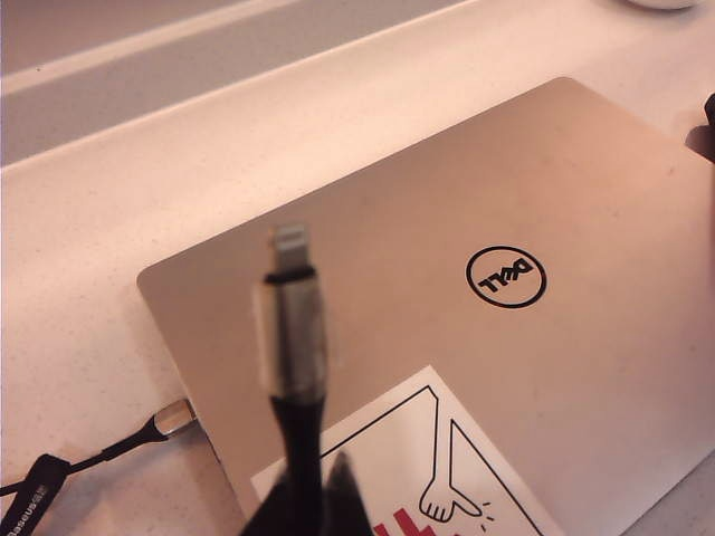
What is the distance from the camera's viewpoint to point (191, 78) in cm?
39.0

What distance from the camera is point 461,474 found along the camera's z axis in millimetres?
204

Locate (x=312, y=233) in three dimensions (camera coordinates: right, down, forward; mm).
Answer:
(-31, -20, 285)

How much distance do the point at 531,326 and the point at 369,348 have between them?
0.079 metres

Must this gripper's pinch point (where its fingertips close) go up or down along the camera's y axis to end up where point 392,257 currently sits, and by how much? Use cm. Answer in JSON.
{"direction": "up", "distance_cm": 4.4}

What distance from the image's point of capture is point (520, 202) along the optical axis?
0.968 ft

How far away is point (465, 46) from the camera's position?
0.439 metres

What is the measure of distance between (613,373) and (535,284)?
0.055 metres

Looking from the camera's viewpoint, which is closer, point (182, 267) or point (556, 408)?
point (556, 408)

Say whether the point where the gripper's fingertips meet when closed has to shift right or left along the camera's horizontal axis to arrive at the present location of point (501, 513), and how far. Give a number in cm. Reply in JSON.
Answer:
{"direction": "right", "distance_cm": 6.0}

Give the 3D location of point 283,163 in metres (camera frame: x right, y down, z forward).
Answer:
(-0.058, -0.074, 0.353)

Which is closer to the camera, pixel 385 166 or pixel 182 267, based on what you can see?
pixel 182 267

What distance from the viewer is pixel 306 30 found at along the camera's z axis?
0.416 m

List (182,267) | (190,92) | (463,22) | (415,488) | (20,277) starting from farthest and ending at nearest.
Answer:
(463,22), (190,92), (20,277), (182,267), (415,488)

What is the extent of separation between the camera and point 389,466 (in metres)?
0.206

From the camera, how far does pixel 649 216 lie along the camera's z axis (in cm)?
28.5

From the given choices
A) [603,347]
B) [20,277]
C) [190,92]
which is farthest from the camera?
[190,92]

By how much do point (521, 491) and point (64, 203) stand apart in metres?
0.320

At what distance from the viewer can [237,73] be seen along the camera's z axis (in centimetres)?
40.8

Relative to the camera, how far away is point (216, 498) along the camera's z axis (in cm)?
22.1

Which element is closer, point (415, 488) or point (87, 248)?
point (415, 488)

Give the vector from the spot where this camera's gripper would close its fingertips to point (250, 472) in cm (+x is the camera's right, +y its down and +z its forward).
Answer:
(-3.8, 4.5, 11.1)

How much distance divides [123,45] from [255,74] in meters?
0.099

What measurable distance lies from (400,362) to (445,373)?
2.1 centimetres

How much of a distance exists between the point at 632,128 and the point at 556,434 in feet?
0.727

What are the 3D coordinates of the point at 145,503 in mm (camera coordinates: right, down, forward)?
(-95, 101, 220)

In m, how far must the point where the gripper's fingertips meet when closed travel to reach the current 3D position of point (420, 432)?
0.127
